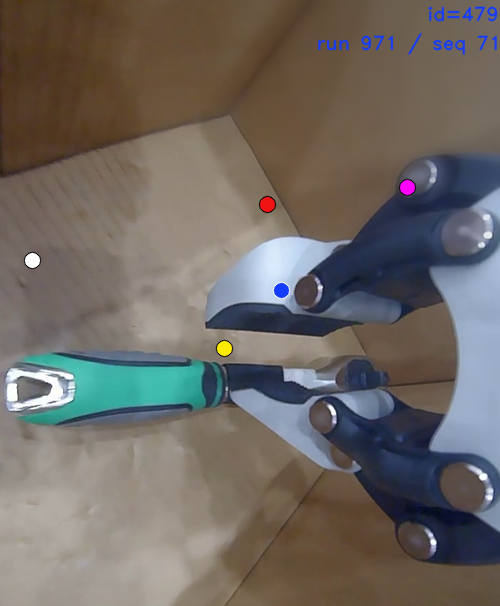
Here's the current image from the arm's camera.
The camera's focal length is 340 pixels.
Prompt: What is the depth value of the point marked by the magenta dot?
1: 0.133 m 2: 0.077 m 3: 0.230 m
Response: 2

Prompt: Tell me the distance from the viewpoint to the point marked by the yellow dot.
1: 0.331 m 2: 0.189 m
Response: 2

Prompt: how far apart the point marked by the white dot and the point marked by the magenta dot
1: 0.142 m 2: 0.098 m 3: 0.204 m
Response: 1

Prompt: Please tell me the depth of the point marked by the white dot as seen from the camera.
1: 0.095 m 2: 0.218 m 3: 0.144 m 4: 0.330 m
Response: 3

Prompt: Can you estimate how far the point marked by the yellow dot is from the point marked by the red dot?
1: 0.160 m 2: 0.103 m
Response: 2

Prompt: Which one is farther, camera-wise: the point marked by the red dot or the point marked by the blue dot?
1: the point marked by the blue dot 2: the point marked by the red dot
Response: 2

